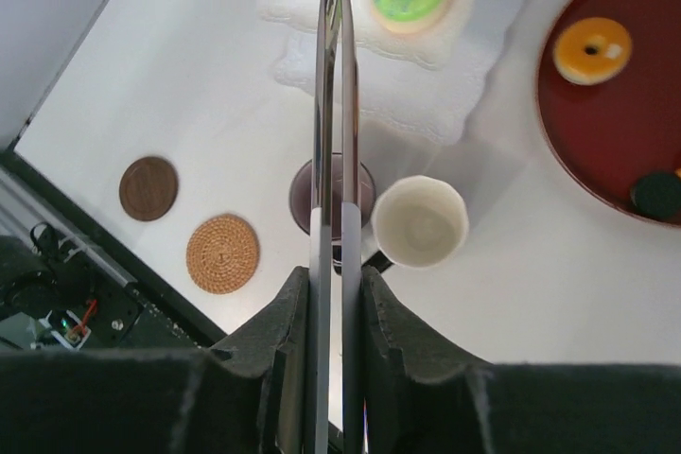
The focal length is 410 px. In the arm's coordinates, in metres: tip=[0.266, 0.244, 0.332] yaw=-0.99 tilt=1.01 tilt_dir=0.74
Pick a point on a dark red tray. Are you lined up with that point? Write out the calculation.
Dark red tray: at (623, 125)
Spot straight below the gripper: (408, 270)
Error right in the picture: about 0.230 m
Error up in the picture: about 0.153 m
Picture right, in the arm's axes = (cos(yaw), sin(yaw)) = (cos(-0.99), sin(-0.99)) = (0.549, -0.836)
Picture up, in the arm's axes = (-sin(yaw), cos(yaw)) = (0.836, 0.549)
Move = error right * picture right + error up * picture up = 0.230 * (0.549, -0.836) + 0.153 * (0.836, 0.549) = (0.254, -0.108) m
Target = tip + move = (0.266, 0.244) + (0.254, -0.108) = (0.520, 0.136) m
Distance to move = sqrt(0.254^2 + (-0.108)^2) = 0.276 m
Lined up (within 0.02 m)? 0.276 >= 0.02, so no
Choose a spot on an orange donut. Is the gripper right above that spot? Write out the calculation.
Orange donut: at (593, 44)
Spot straight below the gripper: (408, 270)
Error right in the picture: about 0.198 m
Error up in the picture: about 0.235 m
Picture right, in the arm's axes = (cos(yaw), sin(yaw)) = (cos(-0.99), sin(-0.99)) = (0.549, -0.836)
Picture up, in the arm's axes = (-sin(yaw), cos(yaw)) = (0.836, 0.549)
Move = error right * picture right + error up * picture up = 0.198 * (0.549, -0.836) + 0.235 * (0.836, 0.549) = (0.305, -0.037) m
Target = tip + move = (0.266, 0.244) + (0.305, -0.037) = (0.571, 0.207) m
Distance to move = sqrt(0.305^2 + (-0.037)^2) = 0.307 m
Lined up (within 0.02 m)? 0.307 >= 0.02, so no
